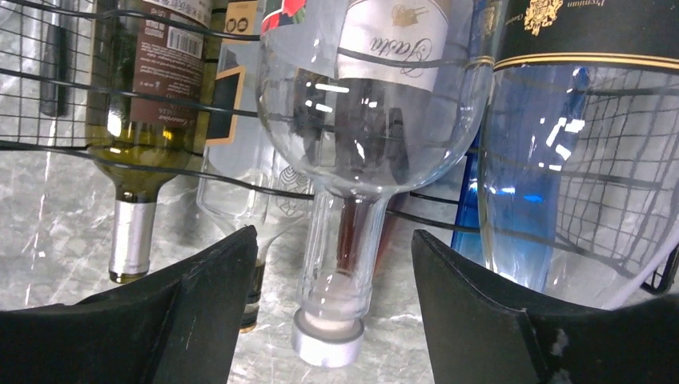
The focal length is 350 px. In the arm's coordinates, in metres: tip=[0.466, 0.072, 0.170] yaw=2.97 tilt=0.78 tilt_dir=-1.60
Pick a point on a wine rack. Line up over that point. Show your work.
Wine rack: pixel (34, 131)
Where the gripper would land: (332, 233)
Offset right in the picture ≈ -0.324 m
Offset up in the picture ≈ 0.056 m
Picture right, in the arm's axes = (cos(yaw), sin(yaw)) = (cos(2.97), sin(2.97)) = (-0.985, 0.171)
Picture up, in the arm's axes = (-sin(yaw), cos(yaw)) = (-0.171, -0.985)
Move = offset right × picture right + offset up × picture up = -0.324 × (-0.985, 0.171) + 0.056 × (-0.171, -0.985) = (0.310, -0.111) m
Target = tip + move = (0.466, 0.072) + (0.310, -0.111) = (0.776, -0.039) m
Distance to move = √(0.310² + (-0.111)²) = 0.329 m
Lined up to begin with (within 0.02 m)? 0.329 ≥ 0.02, so no
